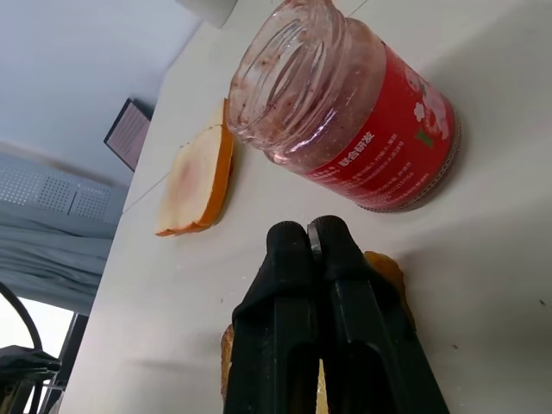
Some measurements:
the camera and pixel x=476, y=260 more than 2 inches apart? yep
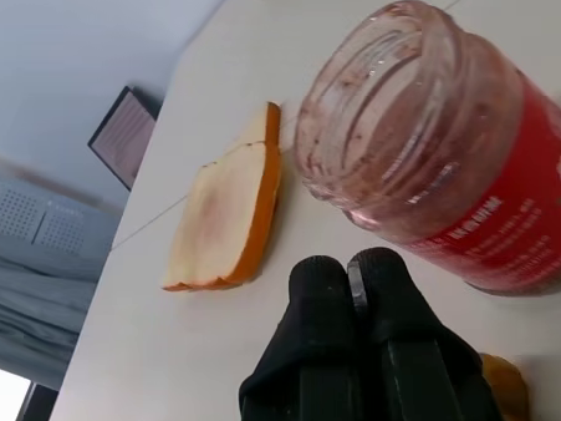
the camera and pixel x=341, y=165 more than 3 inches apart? yep
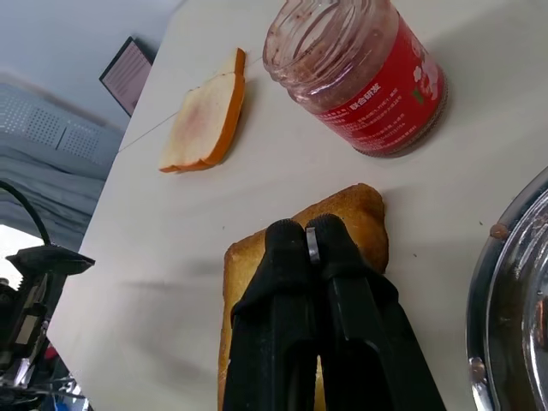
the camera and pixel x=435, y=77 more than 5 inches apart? yep
